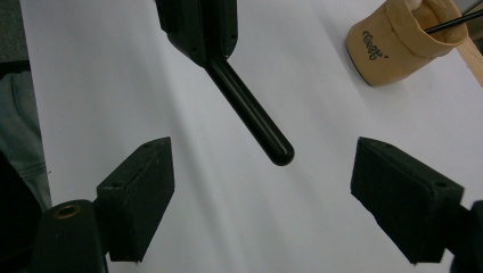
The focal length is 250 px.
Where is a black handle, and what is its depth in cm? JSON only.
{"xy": [277, 147], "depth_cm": 11.4}
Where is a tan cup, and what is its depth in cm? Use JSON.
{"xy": [391, 48], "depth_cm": 24.0}
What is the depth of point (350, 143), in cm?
24.8
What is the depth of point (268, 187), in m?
0.21
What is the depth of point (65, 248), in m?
0.05
